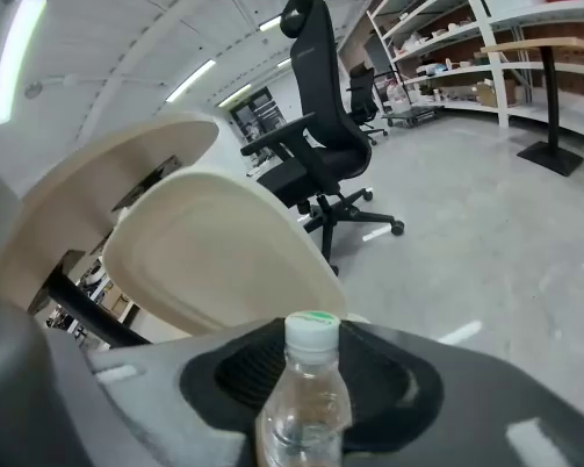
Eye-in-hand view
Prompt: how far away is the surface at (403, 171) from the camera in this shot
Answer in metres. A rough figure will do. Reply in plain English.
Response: The range from the camera to the surface at (403, 171) is 1.04 metres.

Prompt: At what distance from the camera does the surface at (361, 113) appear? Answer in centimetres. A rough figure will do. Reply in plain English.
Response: The surface at (361, 113) lies at roughly 175 centimetres from the camera.

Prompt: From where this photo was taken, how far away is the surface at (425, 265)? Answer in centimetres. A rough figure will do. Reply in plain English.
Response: The surface at (425, 265) appears at a camera distance of 51 centimetres.

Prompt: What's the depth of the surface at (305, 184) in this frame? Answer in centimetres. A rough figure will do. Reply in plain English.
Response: In this image, the depth of the surface at (305, 184) is roughly 54 centimetres.

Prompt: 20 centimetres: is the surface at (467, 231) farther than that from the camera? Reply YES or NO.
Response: YES

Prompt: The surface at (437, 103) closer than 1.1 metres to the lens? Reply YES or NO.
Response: NO

